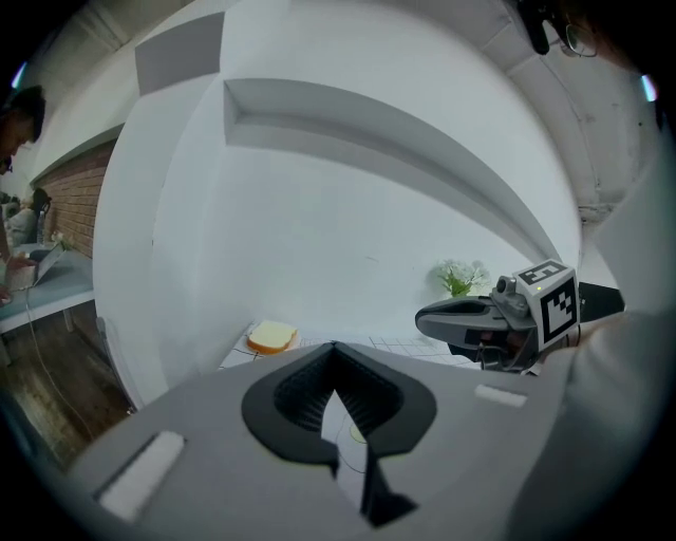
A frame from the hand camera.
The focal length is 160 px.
what depth is pixel column 463, row 165 at Answer: ~46.4 cm
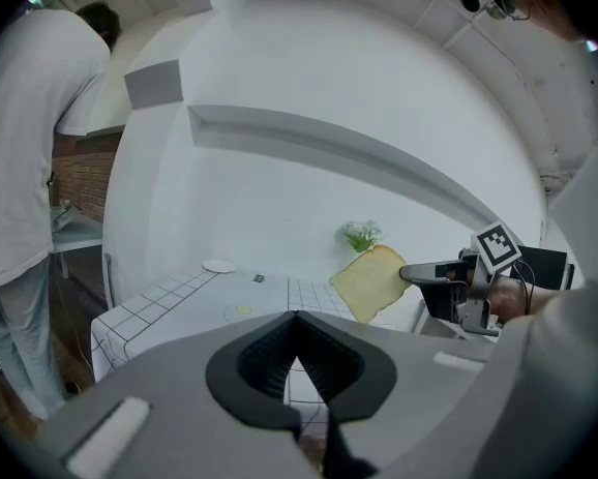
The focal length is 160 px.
what depth is pixel column 260, row 172 at Answer: ~72.5 cm
